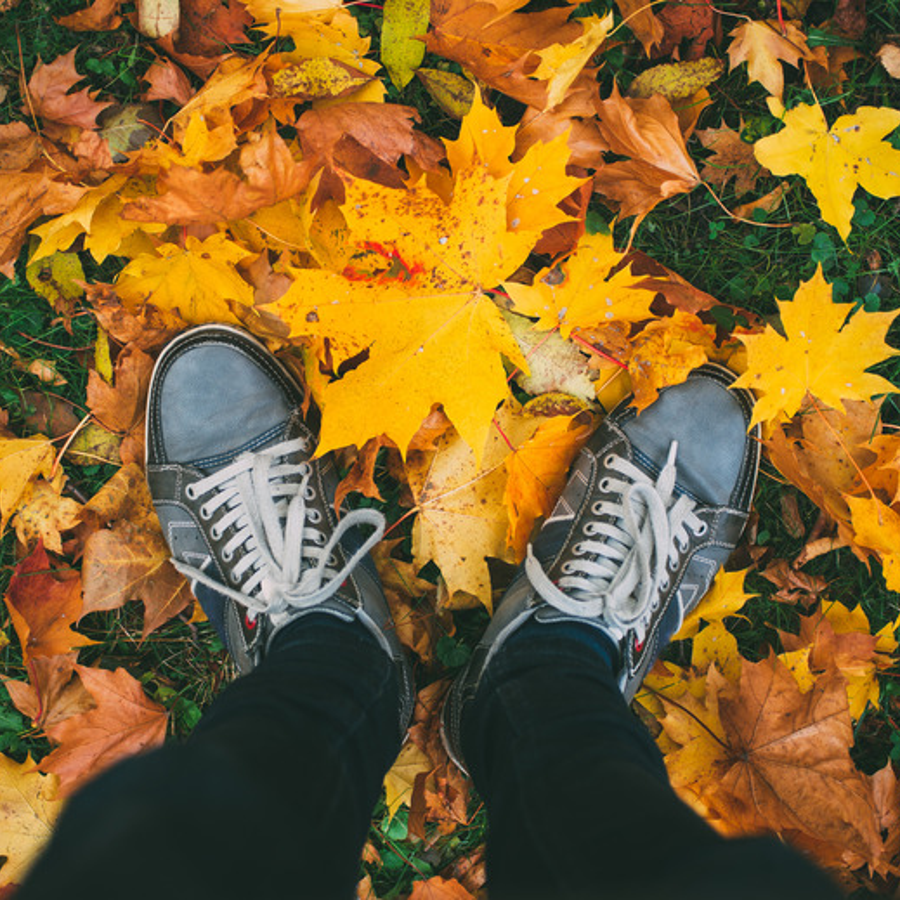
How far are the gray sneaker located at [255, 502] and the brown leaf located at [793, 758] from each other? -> 37 cm
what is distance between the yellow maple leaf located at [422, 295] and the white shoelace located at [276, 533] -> 19 cm
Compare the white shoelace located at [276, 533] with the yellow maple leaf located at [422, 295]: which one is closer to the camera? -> The yellow maple leaf
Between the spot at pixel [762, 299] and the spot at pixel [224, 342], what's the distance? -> 35 cm
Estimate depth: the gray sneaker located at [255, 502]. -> 59 cm
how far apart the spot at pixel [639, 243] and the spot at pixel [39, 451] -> 42 cm
